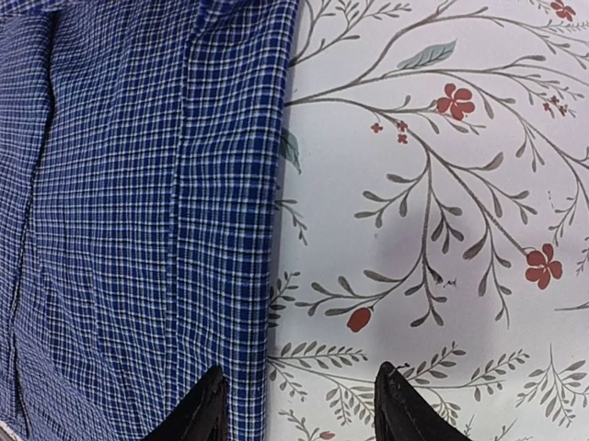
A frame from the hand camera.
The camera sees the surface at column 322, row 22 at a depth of 4.7 inches.
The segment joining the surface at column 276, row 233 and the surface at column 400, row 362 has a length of 2.9 inches.
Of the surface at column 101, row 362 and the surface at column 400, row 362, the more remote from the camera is the surface at column 101, row 362.
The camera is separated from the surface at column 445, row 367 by 4.2 inches.
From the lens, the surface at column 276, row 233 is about 4.9 inches away.
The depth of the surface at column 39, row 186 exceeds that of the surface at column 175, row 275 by 1.2 inches.
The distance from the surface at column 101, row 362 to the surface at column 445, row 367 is 7.0 inches.
